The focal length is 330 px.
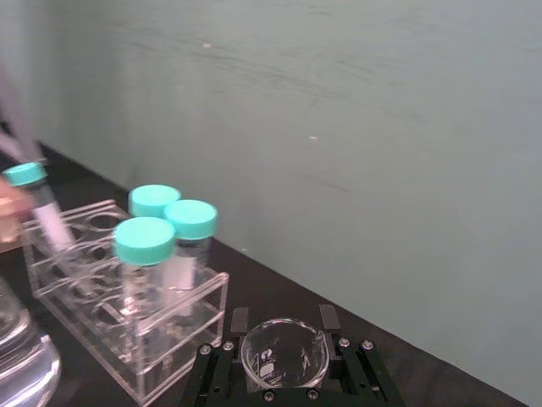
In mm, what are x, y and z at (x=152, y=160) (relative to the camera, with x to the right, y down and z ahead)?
(-362, -135, 1023)

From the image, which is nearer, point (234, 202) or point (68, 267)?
point (68, 267)

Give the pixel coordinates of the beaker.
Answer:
(284, 357)

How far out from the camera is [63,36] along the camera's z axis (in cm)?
106.6

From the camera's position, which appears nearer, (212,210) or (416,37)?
(212,210)

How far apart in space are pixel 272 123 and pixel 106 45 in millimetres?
603

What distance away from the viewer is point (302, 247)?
0.81m

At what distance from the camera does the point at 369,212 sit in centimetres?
67.8

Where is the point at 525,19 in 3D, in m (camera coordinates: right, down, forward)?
(0.350, -0.252, 0.454)

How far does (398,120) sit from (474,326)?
1.375ft

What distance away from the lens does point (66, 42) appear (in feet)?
3.52

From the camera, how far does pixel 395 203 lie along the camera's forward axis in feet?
2.11

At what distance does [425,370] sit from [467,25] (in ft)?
1.59

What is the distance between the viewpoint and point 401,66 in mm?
559

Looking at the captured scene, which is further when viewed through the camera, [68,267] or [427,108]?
[427,108]

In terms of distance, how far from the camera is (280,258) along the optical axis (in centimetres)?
85.7

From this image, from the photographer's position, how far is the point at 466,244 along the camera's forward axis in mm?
592

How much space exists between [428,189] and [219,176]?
1.656ft
